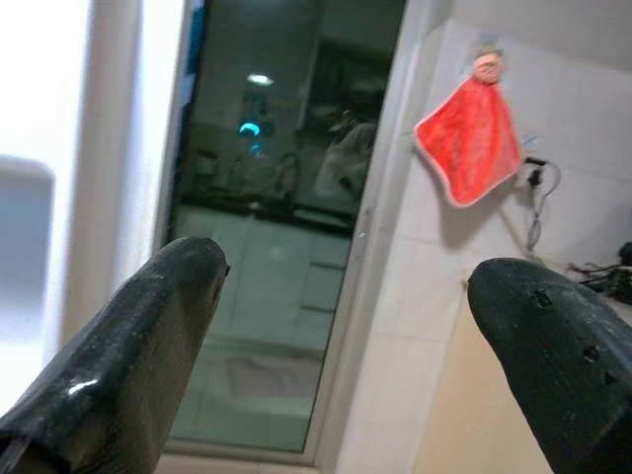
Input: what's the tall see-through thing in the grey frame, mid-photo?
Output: A glass door
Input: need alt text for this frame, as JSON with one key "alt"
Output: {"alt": "Two black gripper fingers in front of a glass door and a tiled wall with a hanging cloth"}
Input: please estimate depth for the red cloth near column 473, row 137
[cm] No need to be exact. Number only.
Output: 92
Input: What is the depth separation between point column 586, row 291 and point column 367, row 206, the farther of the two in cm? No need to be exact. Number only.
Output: 95
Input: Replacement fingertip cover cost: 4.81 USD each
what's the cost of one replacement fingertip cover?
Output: 4.81 USD
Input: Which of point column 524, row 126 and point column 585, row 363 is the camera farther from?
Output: point column 524, row 126
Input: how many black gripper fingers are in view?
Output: Two
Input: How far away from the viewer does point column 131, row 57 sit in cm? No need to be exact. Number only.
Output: 25
